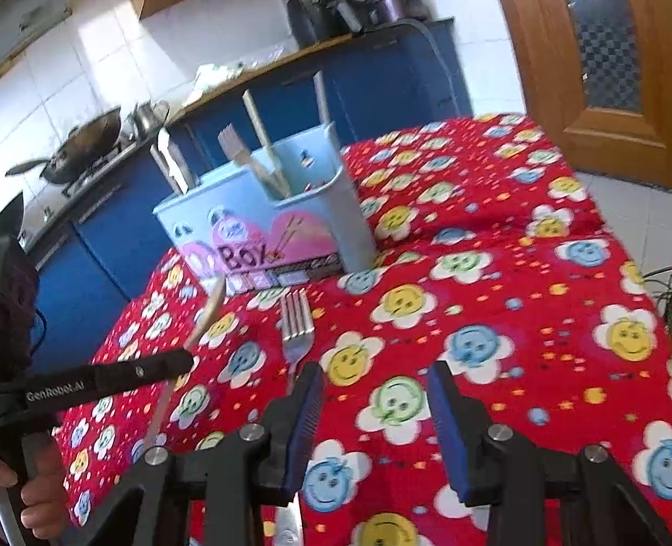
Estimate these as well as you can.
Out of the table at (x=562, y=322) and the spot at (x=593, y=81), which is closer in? the table at (x=562, y=322)
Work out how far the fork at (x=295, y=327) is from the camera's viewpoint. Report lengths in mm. 231mm
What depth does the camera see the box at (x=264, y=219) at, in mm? 255mm
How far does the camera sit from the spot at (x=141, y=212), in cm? 72cm
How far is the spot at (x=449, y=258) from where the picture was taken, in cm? 22cm
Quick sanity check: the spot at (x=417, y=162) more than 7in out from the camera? yes
